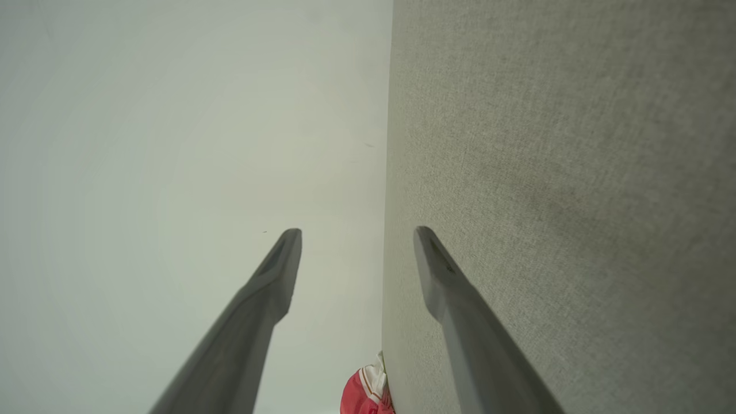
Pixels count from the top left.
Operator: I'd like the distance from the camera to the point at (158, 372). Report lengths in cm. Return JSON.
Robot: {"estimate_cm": 90.1}
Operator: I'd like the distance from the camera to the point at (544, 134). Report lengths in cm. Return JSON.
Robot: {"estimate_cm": 12.2}
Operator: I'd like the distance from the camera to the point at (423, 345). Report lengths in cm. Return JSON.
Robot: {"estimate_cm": 31.3}
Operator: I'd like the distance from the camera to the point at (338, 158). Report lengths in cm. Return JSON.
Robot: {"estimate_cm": 59.5}
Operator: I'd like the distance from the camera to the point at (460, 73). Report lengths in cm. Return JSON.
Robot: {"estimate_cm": 17.4}
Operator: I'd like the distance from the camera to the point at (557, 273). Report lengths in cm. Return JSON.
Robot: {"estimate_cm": 12.6}
